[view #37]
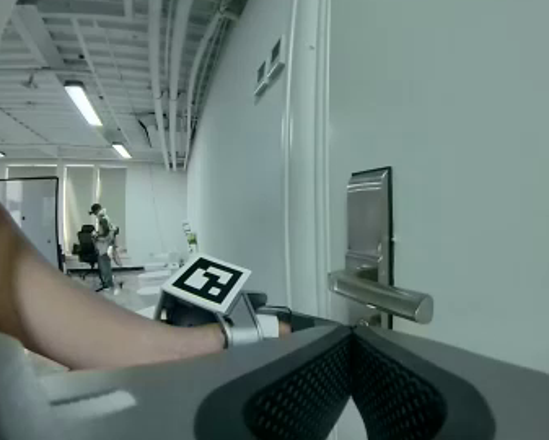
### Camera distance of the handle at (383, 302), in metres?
0.186 m or so.

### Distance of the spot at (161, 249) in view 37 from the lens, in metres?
It's 4.441 m away.

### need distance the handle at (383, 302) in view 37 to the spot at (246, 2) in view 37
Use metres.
1.517 m

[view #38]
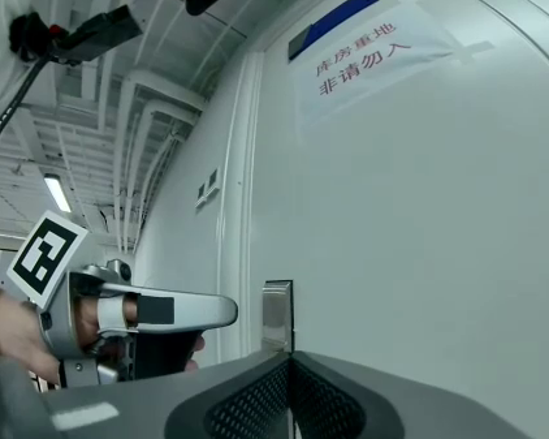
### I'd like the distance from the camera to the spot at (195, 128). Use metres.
Its depth is about 1.225 m.

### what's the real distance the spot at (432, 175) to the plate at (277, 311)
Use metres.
About 0.297 m, straight-line.

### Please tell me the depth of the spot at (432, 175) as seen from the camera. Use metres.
Roughly 0.179 m.

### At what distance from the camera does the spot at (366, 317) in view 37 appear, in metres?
About 0.278 m.

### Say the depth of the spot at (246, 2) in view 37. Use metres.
It's roughly 1.069 m from the lens.

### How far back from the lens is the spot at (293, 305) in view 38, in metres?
That's 0.290 m.

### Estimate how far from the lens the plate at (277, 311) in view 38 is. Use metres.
Its depth is about 0.306 m.

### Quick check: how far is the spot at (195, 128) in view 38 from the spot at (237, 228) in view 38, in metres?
My estimate is 1.074 m.

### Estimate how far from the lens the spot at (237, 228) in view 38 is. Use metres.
I'd estimate 0.457 m.

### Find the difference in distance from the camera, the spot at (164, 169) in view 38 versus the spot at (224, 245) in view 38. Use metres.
Around 1.417 m, I think.

